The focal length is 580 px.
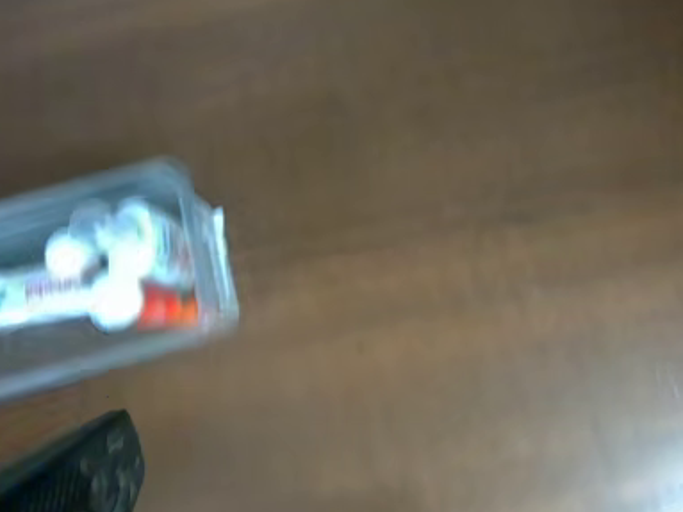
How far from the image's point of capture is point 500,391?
468mm

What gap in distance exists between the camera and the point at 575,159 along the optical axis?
1.607 ft

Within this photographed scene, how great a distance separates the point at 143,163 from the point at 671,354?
1.624 feet

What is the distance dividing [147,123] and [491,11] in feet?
1.126

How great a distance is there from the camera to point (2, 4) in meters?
0.619

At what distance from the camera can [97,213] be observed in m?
0.463

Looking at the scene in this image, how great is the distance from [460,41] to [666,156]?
215mm

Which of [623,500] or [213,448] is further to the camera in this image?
[213,448]

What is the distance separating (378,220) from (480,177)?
98mm

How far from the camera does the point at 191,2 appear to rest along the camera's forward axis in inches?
23.01

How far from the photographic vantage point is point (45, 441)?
531 mm

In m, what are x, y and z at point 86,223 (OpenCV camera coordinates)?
(-0.175, -0.023, 0.427)

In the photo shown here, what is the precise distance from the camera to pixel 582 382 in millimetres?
457

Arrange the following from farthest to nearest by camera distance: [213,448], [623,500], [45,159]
[45,159] → [213,448] → [623,500]

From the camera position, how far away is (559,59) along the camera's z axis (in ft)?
1.671

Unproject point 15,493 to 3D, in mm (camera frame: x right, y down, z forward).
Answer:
(-38, 28, 75)

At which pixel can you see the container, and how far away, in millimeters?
(13, 366), 544 millimeters
